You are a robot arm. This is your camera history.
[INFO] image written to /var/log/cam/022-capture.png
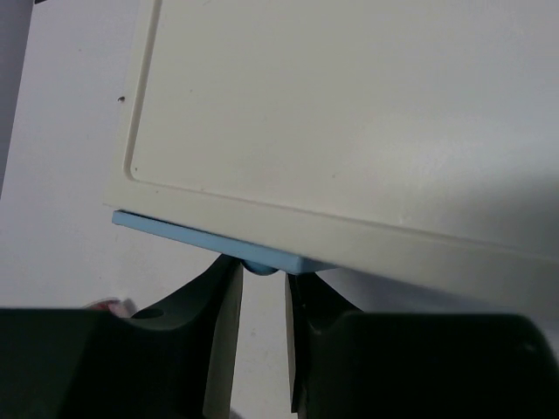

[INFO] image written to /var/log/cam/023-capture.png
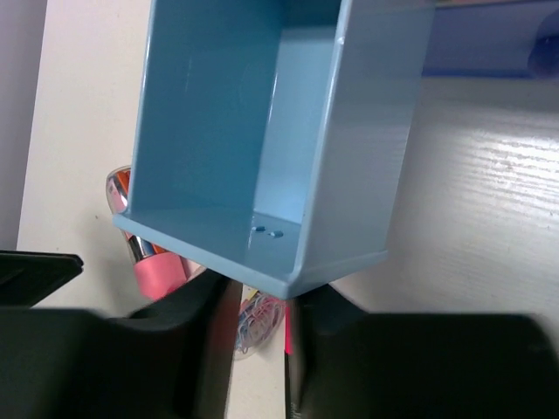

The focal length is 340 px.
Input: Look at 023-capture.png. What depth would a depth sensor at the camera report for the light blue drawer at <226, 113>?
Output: 0.144 metres
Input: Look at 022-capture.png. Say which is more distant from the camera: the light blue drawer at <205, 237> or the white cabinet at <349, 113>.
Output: the light blue drawer
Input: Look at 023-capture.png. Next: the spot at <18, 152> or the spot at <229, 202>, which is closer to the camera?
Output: the spot at <229, 202>
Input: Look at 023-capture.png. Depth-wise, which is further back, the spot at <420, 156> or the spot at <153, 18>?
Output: the spot at <420, 156>
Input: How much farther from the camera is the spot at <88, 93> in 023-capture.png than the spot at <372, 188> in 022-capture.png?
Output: 0.384 metres
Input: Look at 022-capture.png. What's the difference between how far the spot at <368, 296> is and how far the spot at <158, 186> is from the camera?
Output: 0.126 metres
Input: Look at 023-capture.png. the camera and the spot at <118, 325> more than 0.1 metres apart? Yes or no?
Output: no
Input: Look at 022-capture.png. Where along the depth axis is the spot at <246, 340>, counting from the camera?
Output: 0.272 metres
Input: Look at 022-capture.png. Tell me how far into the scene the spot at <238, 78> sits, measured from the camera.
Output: 0.086 metres
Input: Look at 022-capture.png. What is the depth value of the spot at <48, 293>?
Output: 0.439 metres
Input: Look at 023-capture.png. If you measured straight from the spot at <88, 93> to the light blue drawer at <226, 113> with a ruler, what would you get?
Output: 0.402 metres
